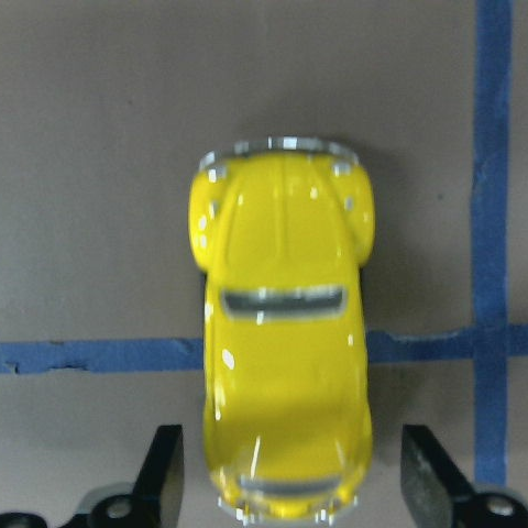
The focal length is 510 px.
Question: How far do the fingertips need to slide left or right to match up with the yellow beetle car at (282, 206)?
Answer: 0.4 centimeters to the left

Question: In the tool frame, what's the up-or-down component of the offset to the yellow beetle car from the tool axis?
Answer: 7.6 centimeters up

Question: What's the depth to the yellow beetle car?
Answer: 13.0 centimeters

